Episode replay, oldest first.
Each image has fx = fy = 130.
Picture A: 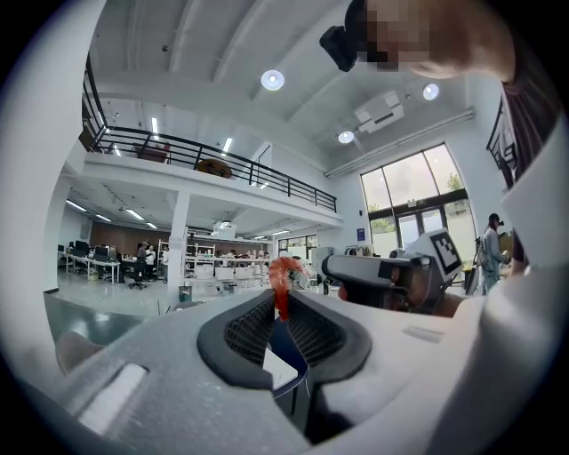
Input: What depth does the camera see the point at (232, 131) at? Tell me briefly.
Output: Approximately 4.21 metres.
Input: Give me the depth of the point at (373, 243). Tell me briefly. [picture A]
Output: Close to 4.34 metres.
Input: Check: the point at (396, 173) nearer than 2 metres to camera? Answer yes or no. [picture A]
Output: No.
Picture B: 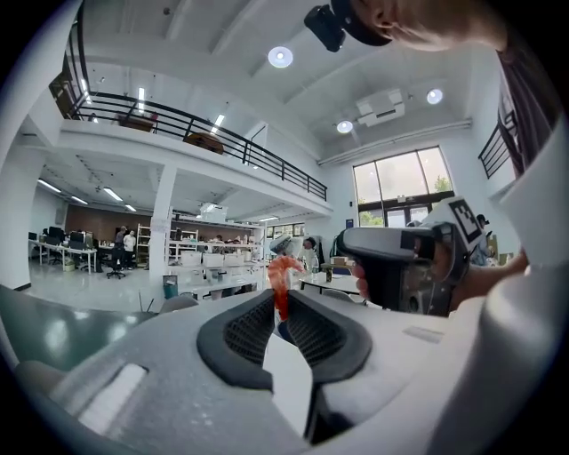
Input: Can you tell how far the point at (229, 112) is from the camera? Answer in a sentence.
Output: I'd estimate 3.68 metres.
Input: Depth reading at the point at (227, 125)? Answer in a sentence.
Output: I'd say 4.22 metres.
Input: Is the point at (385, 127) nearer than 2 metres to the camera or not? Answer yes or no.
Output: No.
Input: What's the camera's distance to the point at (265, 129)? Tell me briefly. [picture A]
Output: About 3.78 metres from the camera.
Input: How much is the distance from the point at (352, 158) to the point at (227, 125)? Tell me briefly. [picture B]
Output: Close to 5.26 metres.
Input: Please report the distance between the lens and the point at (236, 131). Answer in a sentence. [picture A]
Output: Its depth is about 4.23 metres.
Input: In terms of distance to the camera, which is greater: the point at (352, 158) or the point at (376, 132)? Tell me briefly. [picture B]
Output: The point at (352, 158).
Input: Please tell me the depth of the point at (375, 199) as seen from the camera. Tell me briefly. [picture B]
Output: Roughly 4.42 metres.
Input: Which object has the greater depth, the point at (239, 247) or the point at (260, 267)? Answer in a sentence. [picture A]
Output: The point at (239, 247) is the farther one.
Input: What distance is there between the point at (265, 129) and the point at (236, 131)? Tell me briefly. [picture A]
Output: About 1.27 metres.
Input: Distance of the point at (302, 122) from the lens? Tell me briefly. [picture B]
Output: Around 4.43 metres.
